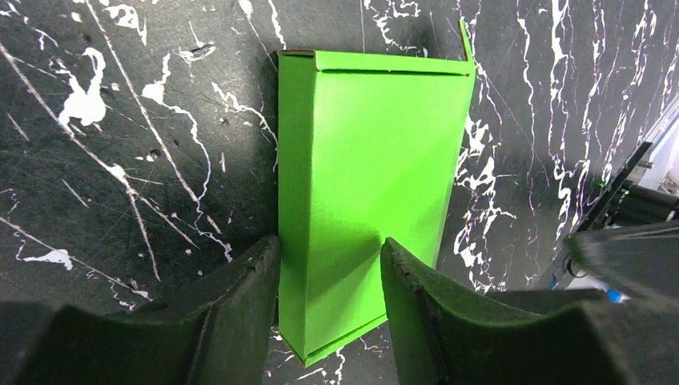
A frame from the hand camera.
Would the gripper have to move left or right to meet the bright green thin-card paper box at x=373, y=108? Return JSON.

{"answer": "right"}

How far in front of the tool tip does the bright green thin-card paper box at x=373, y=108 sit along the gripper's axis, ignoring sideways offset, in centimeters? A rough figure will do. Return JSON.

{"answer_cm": 2}

